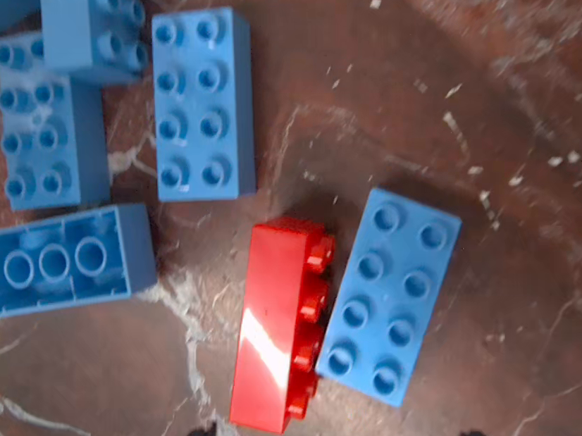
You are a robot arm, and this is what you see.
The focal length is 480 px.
Please check if the blue brick at (405, 237)'s width goes beyond 1.3 centimeters. Reply YES or NO. -> YES
Measure the blue brick at (405, 237) for me, longest side. Give it in centimeters. -> It's 6.4 centimeters long.
what depth is the blue brick at (405, 237) at
Give it in centimeters. -> It's 16.1 centimeters away.
